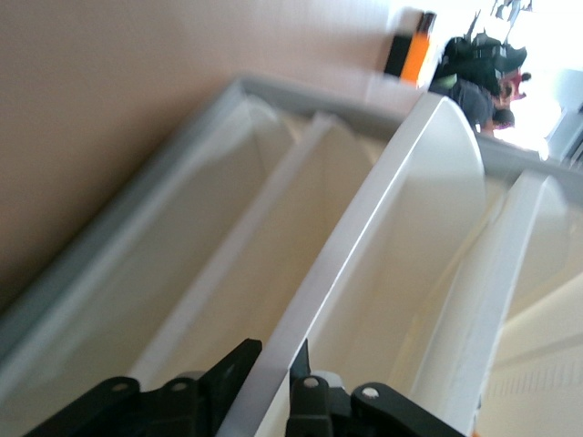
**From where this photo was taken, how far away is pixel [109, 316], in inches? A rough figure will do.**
8 inches.

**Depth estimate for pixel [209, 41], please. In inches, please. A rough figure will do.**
9 inches.

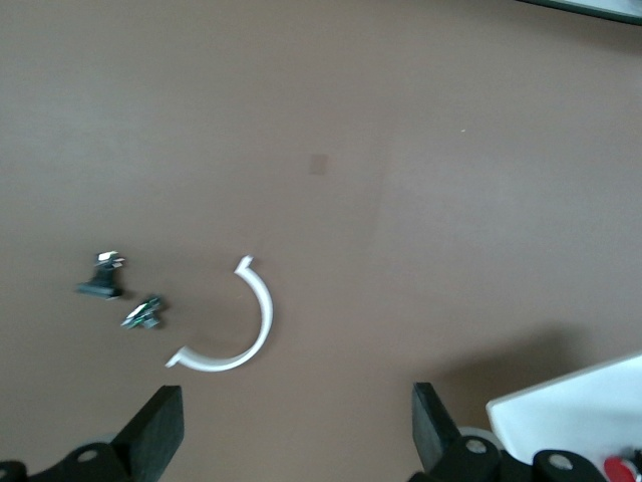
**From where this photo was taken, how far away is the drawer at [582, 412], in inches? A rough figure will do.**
18 inches.

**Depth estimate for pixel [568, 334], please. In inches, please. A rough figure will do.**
23 inches.

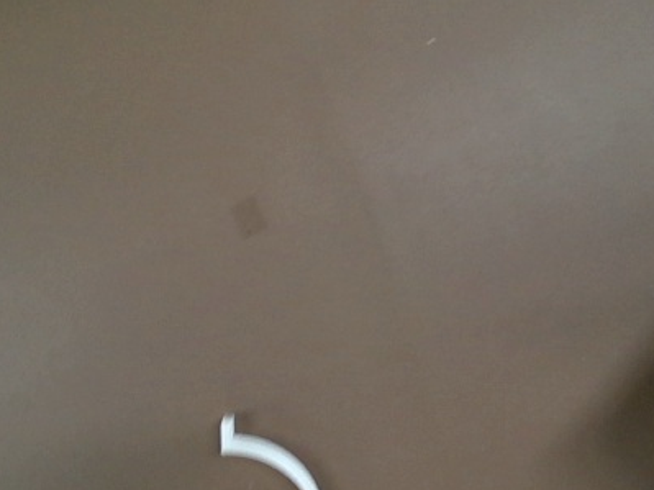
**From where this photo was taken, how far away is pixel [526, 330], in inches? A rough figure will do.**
21 inches.

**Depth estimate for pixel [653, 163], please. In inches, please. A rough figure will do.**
22 inches.

